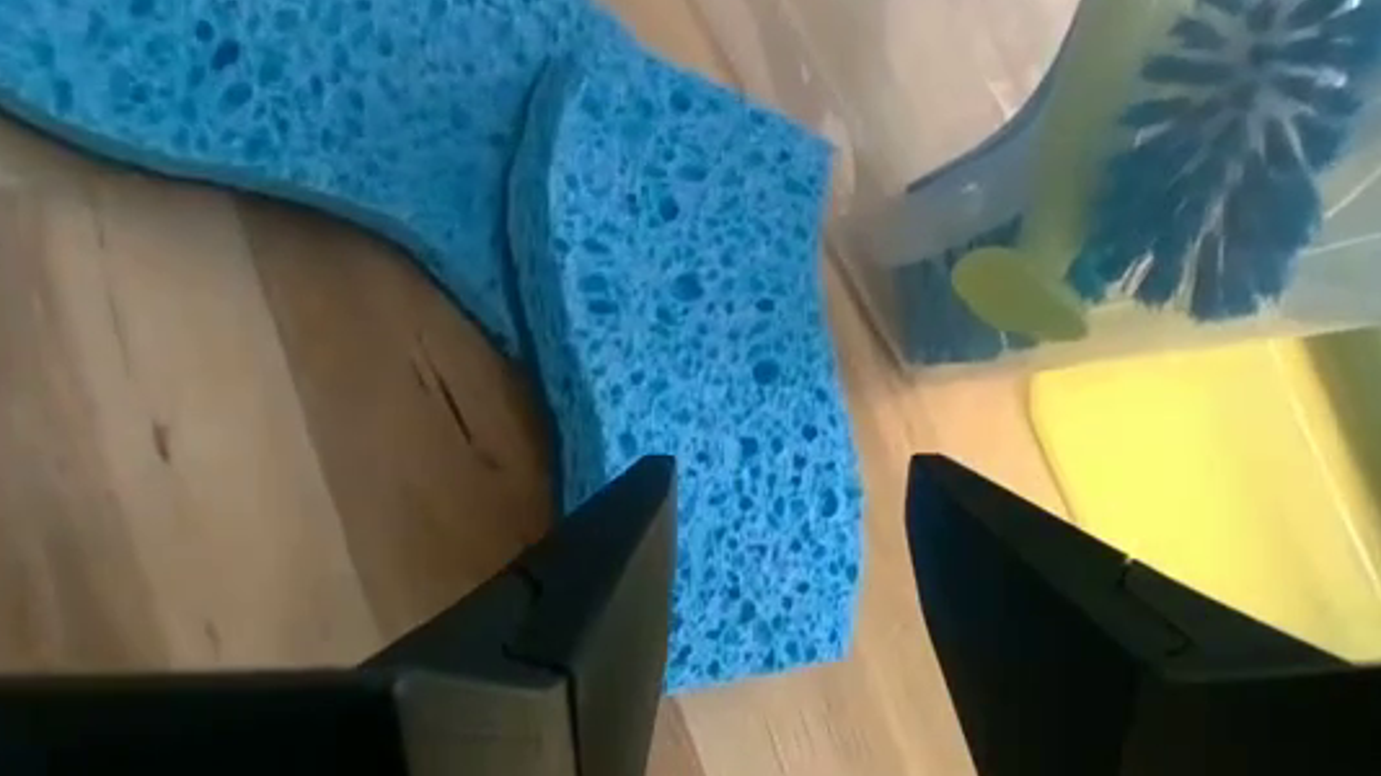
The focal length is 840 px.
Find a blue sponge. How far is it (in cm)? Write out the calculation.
Location: (671, 182)
Edges: (657, 61), (715, 681)
Size in pixels = sqrt((715 - 657)^2 + (681 - 61)^2) = 623 px
True size: about 10.4 cm
Depth = focal length * true size / size in pixels = 840 * 10.4 / 623 = 14.0 cm
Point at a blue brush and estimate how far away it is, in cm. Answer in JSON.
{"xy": [1206, 215], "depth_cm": 14.8}
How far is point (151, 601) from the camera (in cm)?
11.0
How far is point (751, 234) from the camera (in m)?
0.151
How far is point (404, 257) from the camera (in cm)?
13.9
